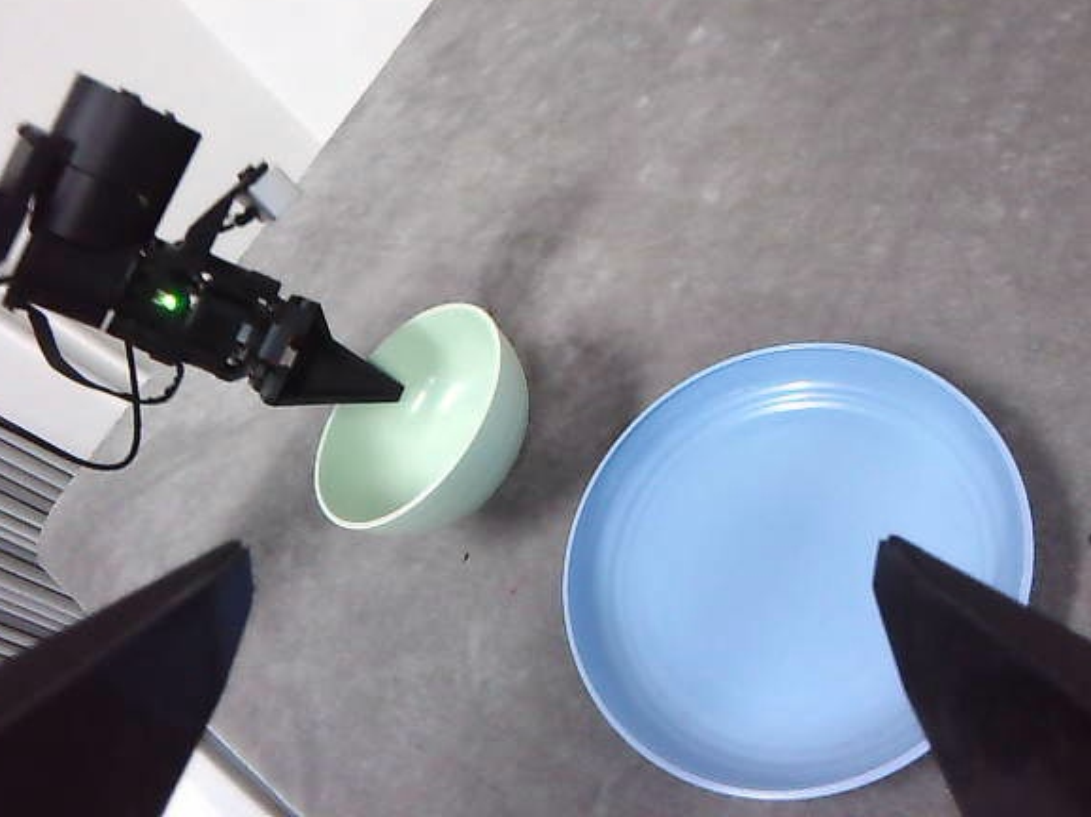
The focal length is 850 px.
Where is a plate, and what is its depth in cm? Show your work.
Position in the image: (803, 563)
Endpoints: (656, 765), (925, 369)
Size in pixels = √((925 - 656)² + (765 - 369)²) = 479 px
Actual size ≈ 19.6 cm
Depth = focal length × actual size / size in pixels = 850 × 19.6 / 479 = 34.8 cm
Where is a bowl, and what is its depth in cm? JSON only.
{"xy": [425, 423], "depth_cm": 51.5}
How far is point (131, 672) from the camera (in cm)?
9.4
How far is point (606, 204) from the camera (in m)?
0.588
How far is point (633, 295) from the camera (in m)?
0.523
